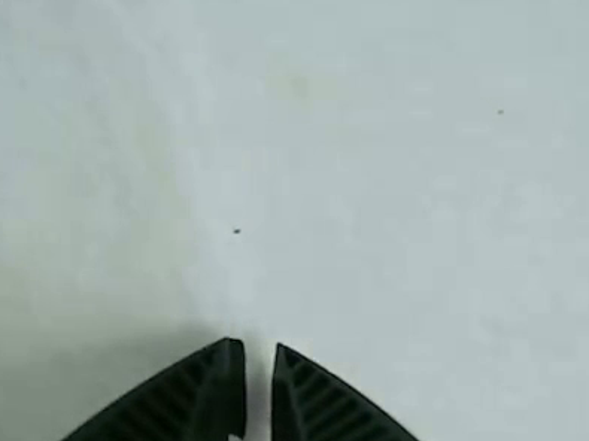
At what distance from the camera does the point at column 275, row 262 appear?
roughly 12.4cm

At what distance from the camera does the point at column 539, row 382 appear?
roughly 13.1cm

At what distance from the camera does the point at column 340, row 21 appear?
roughly 12.7cm

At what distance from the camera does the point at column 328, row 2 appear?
roughly 12.7cm

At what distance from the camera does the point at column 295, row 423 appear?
roughly 10.3cm

